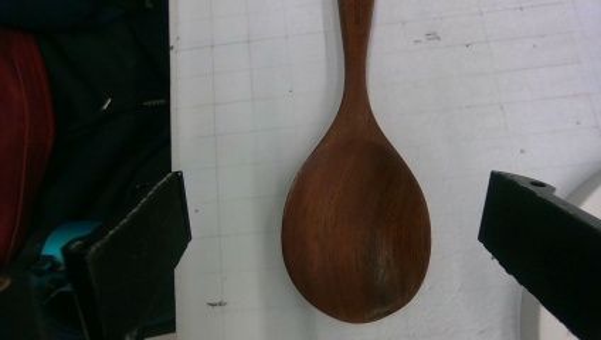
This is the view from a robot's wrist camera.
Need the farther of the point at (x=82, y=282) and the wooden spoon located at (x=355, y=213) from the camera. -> the wooden spoon located at (x=355, y=213)
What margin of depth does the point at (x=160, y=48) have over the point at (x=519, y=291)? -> 154 mm
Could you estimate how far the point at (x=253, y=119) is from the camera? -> 183 mm
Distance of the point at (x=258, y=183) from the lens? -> 176 mm
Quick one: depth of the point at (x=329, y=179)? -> 159 mm
